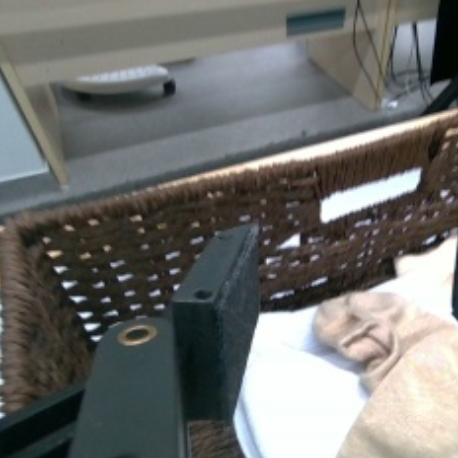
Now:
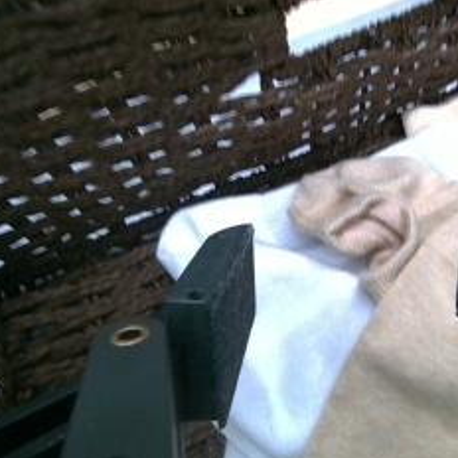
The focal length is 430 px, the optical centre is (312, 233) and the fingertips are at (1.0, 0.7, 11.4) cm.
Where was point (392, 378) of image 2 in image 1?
[379, 446]
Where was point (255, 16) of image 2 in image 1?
[303, 204]
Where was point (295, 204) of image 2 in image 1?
[316, 321]
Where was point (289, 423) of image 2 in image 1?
out of view
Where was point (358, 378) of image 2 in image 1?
[356, 444]
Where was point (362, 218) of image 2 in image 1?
[363, 336]
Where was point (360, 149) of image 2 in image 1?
[363, 282]
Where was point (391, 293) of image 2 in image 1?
[380, 388]
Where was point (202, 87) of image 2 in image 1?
[264, 242]
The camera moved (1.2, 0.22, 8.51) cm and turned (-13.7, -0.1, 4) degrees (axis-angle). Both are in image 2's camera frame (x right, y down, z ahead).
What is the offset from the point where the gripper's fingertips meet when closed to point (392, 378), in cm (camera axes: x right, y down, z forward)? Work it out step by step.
Same point in image 1: (379, 446)
Lens distortion: small
Without the rotation = (379, 446) rotated by (13.7, 0.1, -4) degrees = (384, 325)
Parallax in y = 325 − 378 = -53 px
Pixels from centre = 325 − 233 = 92 px
Depth = (focal length × move down − pixels from centre × move ahead) ÷ parallax = (430 × 0.22 − 92 × 8.51) ÷ (-53) = (94.6 − 782.92) ÷ (-53) = -688.32 ÷ (-53) = 13.0 cm
Right of the camera = (x − centre x) × depth ÷ focal length = (392 − 312) × 13.0 ÷ 430 = 2.4 cm
Down from the camera = (y − centre y) × depth ÷ focal length = (378 − 233) × 13.0 ÷ 430 = 4.4 cm
Offset = (right, down, depth) − fingertips = (2.4, 4.4, 13.0) − (1.0, 0.7, 11.4) = (1.4, 3.7, 1.6) cm
If I closed now, would that point be between the fingertips? no
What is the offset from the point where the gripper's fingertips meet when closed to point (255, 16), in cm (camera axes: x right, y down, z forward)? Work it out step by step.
Same point in image 1: (303, 204)
Lens distortion: small
Without the rotation = (303, 204) rotated by (13.7, 0.1, -4) degrees = (298, 98)
Parallax in y = 98 − 16 = 82 px
Pixels from centre = 98 − 233 = -135 px
Depth = (focal length × move down − pixels from centre × move ahead) ÷ parallax = (430 × 0.22 − (-135) × 8.51) ÷ 82 = (94.6 − (-1148.85)) ÷ 82 = 1243.45 ÷ 82 = 15.2 cm
Right of the camera = (x − centre x) × depth ÷ focal length = (255 − 312) × 15.2 ÷ 430 = -2.0 cm
Down from the camera = (y − centre y) × depth ÷ focal length = (16 − 233) × 15.2 ÷ 430 = -7.7 cm
Offset = (right, down, depth) − fingertips = (-2.0, -7.7, 15.2) − (1.0, 0.7, 11.4) = (-3.0, -8.4, 3.8) cm
If I closed now, would that point be between the fingertips? no
